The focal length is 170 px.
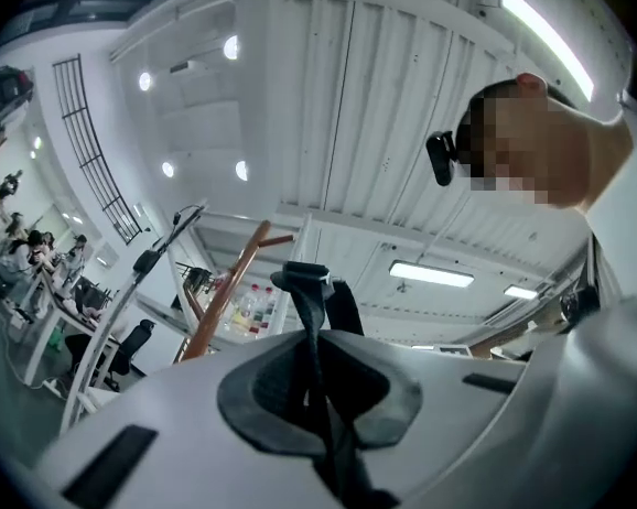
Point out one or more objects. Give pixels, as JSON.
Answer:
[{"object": "strap", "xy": [312, 303]}]

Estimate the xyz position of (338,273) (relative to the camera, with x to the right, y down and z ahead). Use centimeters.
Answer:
(31.9, 30.2, 257.9)

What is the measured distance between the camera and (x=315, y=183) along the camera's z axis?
1536 mm

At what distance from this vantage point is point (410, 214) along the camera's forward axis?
1.622m

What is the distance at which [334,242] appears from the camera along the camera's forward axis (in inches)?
82.52

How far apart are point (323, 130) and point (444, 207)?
141.9 centimetres

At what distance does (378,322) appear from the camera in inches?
142.47

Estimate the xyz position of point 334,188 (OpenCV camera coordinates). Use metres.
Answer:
(0.158, -0.640, 1.553)

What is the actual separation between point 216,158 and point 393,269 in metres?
2.267

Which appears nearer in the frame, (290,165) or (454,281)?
(290,165)

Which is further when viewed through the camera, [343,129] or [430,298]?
[430,298]

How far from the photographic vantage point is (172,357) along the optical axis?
2514mm

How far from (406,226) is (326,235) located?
36.64 inches

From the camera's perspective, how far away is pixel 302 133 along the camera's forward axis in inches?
47.00

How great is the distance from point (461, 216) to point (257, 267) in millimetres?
2075

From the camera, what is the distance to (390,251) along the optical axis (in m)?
2.053

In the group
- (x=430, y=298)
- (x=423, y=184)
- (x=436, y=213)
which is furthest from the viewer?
(x=430, y=298)

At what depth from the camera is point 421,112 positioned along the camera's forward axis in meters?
0.921
